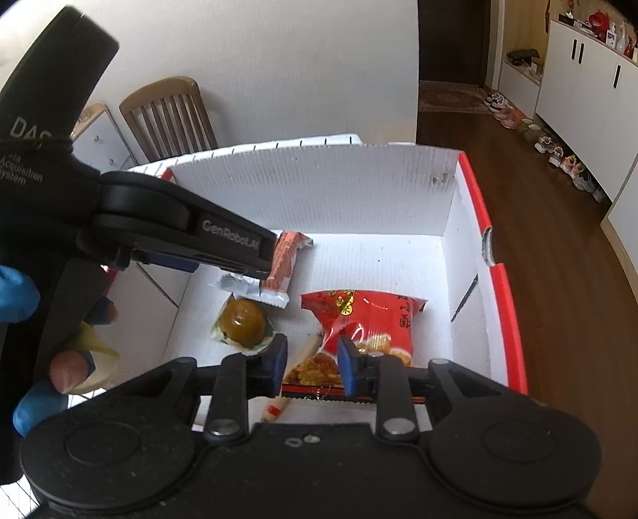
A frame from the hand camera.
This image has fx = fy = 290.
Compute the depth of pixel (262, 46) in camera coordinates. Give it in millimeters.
In this image, the depth of pixel (262, 46) is roughly 801 millimeters.
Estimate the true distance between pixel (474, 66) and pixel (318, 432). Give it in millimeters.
The estimated distance from pixel (318, 432) to pixel (474, 66) is 3017 millimeters.
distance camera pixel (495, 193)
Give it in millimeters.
Pixel (495, 193) sits 1320 millimeters from the camera.
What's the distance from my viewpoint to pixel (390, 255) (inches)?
The distance from the camera to pixel (390, 255) is 11.3 inches.
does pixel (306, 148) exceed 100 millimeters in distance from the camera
Yes.
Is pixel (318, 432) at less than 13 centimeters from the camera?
Yes.
